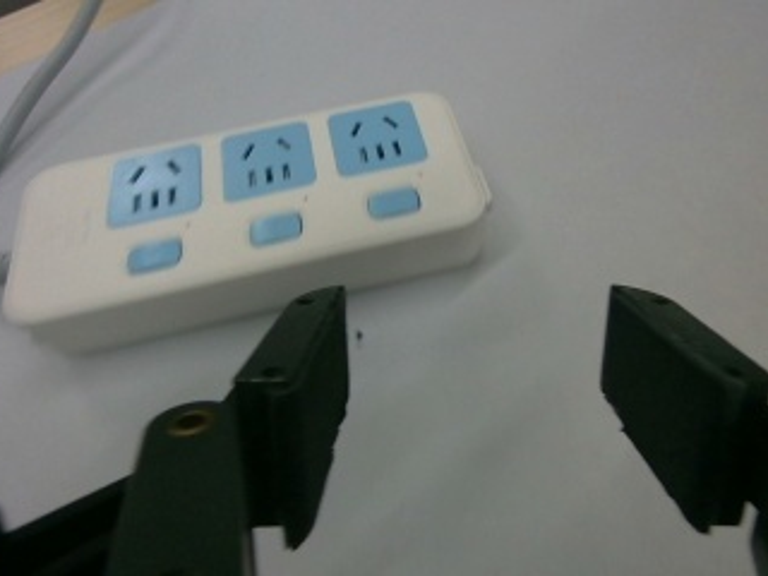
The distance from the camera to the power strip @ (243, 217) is 18.2 cm.
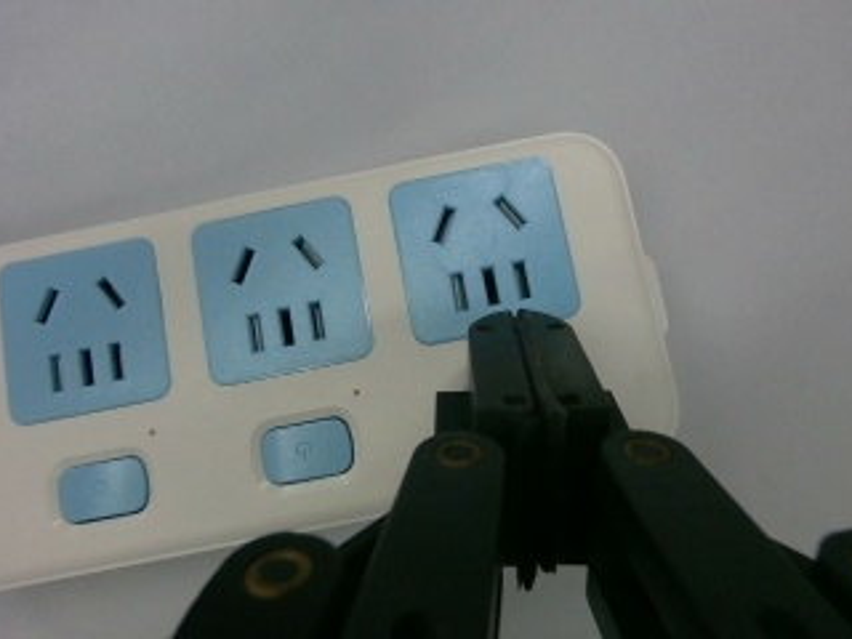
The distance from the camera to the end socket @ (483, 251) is 11.6 cm.
